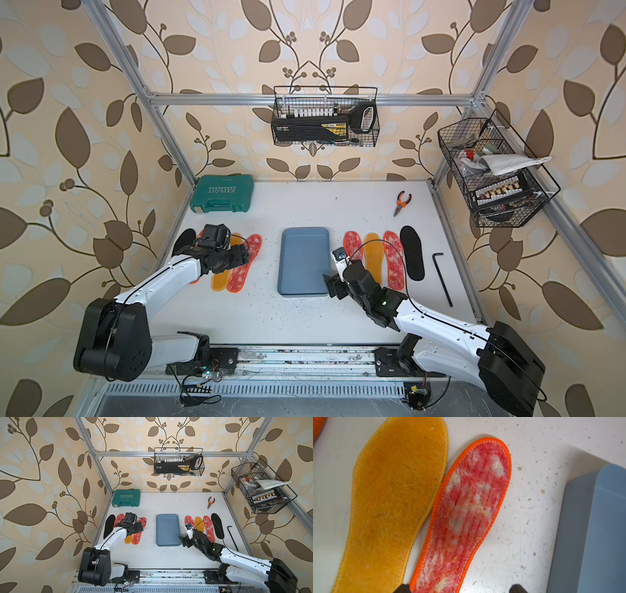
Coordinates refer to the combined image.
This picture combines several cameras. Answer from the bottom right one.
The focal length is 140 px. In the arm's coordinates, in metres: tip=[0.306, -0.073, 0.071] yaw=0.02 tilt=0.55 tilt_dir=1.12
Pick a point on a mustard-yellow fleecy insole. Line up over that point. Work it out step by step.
Mustard-yellow fleecy insole: at (393, 511)
Where the gripper would land: (447, 563)
Gap right in the picture ≈ -0.055 m
Gap up in the picture ≈ 0.054 m
Picture right, in the arm's axes = (cos(yaw), sin(yaw)) = (cos(0.02), sin(0.02)) = (1.000, 0.020)
Picture up, in the arm's axes = (-sin(yaw), cos(yaw)) = (-0.020, 1.000)
Move = gap right × picture right + gap up × picture up = -0.055 × (1.000, 0.020) + 0.054 × (-0.020, 1.000) = (-0.056, 0.053) m
Target = tip + move = (0.306, -0.073) + (-0.056, 0.053) = (0.250, -0.020) m
Length of the move = √((-0.056)² + 0.053²) = 0.077 m
Lined up before moving (within 0.02 m)? 0.077 ≥ 0.02, so no
